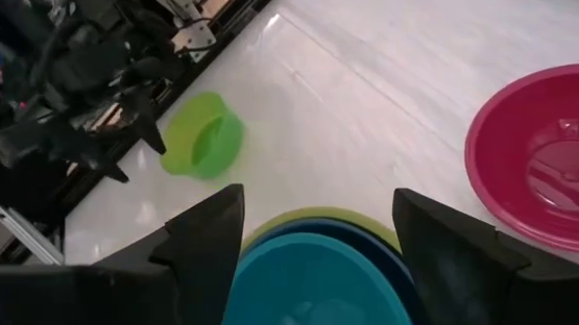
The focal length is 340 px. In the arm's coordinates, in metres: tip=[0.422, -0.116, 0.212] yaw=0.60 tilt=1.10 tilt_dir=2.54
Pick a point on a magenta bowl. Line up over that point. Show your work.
Magenta bowl: at (552, 161)
Spot straight below the gripper: (459, 296)
Error right in the image ≈ 0.084 m
Error up in the image ≈ 0.076 m
Image right, in the arm's axes = (cos(yaw), sin(yaw)) = (cos(0.60), sin(0.60)) = (0.825, 0.565)
Image up, in the arm's axes = (-sin(yaw), cos(yaw)) = (-0.565, 0.825)
Move = error right · image right + error up · image up = 0.084 · (0.825, 0.565) + 0.076 · (-0.565, 0.825) = (0.026, 0.110) m
New position = tip + move = (0.422, -0.116) + (0.026, 0.110) = (0.448, -0.006) m
Distance to move = √(0.026² + 0.110²) = 0.113 m
Already lined up (within 0.02 m)? 0.113 ≥ 0.02, so no
